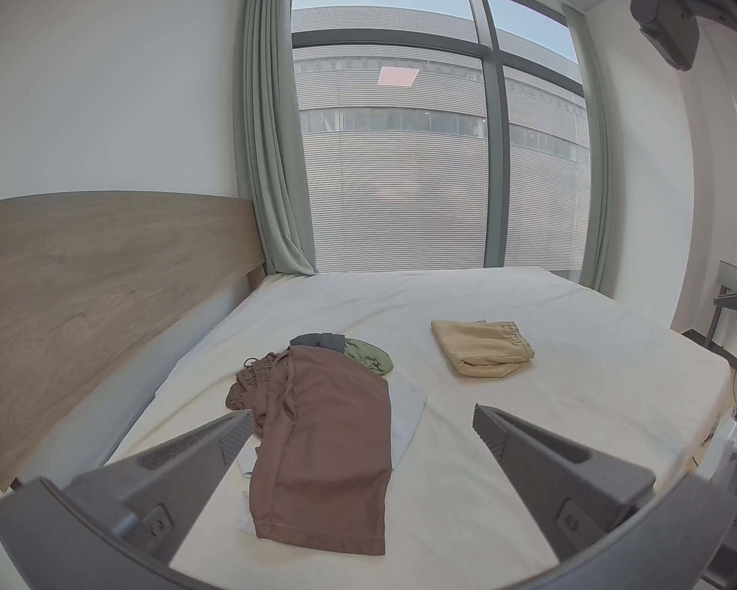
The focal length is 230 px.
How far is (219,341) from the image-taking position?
0.625 metres

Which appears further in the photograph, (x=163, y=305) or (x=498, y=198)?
(x=498, y=198)

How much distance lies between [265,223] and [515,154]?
5.696 feet

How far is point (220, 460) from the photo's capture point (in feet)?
0.206

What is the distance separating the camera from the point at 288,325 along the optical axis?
748 millimetres

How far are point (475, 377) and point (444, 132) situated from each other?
61.81 inches

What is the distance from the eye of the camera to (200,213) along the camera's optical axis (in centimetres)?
72.5

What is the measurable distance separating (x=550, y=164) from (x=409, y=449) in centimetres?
210.7

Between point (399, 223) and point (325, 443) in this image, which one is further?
point (399, 223)

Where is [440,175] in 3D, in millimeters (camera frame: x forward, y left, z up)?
(1460, -495, 810)

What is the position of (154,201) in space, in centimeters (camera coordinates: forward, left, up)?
(48.8, 60.7, 26.9)

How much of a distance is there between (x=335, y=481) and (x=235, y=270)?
98.4cm

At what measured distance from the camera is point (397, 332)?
0.730m

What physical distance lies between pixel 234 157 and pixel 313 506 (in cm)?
148.4

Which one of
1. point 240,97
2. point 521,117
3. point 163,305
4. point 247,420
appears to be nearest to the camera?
point 247,420

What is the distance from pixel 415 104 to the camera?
50.54 inches

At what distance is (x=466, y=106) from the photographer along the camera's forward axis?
131.1cm

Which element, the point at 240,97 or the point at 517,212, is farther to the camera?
the point at 517,212

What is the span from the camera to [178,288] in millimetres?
591

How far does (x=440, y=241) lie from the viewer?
1.600m

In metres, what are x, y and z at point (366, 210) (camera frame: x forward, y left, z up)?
(1.465, 0.010, 0.544)

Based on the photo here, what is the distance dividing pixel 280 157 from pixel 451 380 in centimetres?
135.1

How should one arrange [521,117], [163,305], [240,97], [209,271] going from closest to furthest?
1. [163,305]
2. [209,271]
3. [240,97]
4. [521,117]
